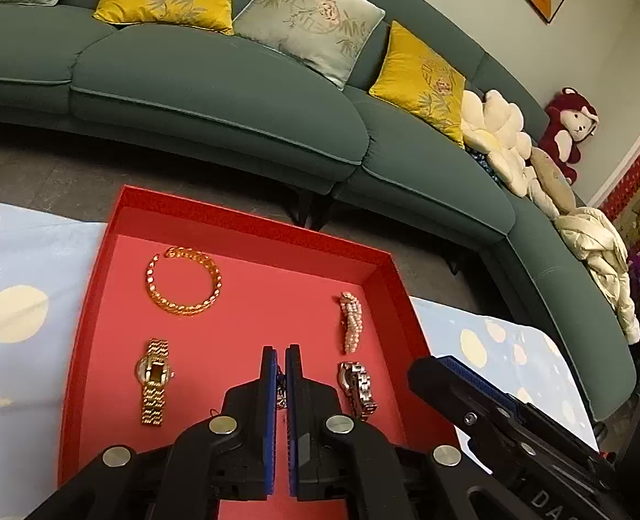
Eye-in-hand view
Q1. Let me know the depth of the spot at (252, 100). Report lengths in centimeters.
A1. ~65.5 cm

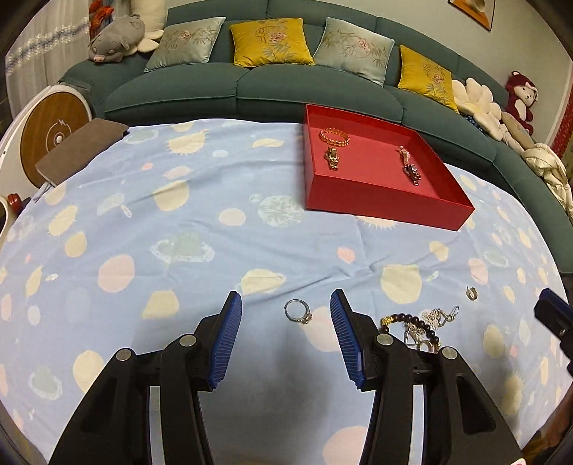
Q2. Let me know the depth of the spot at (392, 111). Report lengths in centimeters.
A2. ~78.4 cm

